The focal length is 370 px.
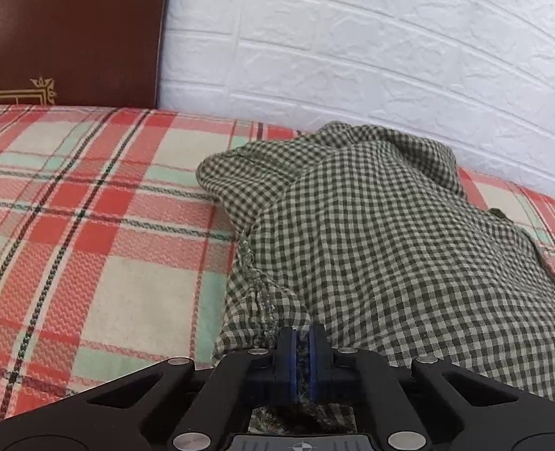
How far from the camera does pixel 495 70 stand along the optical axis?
16.84 inches

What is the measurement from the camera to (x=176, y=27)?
41.6 cm

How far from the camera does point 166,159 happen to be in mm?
374

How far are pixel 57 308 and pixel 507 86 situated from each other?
1.987 ft

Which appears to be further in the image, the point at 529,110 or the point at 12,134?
the point at 529,110

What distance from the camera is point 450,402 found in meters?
0.066

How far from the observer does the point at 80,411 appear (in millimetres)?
62

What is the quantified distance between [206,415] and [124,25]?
1.583 ft

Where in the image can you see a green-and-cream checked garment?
(407, 249)

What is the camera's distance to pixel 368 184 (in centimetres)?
22.1

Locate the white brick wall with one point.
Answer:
(382, 38)

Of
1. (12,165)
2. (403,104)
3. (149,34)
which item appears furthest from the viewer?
(403,104)

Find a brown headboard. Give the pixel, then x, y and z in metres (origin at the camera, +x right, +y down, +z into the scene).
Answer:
(30, 23), at (-0.357, -0.294, 0.375)

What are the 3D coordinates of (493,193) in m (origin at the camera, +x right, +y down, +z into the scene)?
(0.292, -0.048, 0.437)

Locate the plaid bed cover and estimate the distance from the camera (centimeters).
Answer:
(39,234), 26.9 centimeters

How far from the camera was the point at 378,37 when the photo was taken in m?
0.420

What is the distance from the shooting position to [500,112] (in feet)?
1.535

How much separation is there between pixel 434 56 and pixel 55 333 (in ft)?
1.709

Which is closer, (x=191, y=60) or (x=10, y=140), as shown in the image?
(x=10, y=140)

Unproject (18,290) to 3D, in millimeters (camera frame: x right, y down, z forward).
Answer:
(-199, 45, 225)

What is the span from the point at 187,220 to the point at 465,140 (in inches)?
17.06
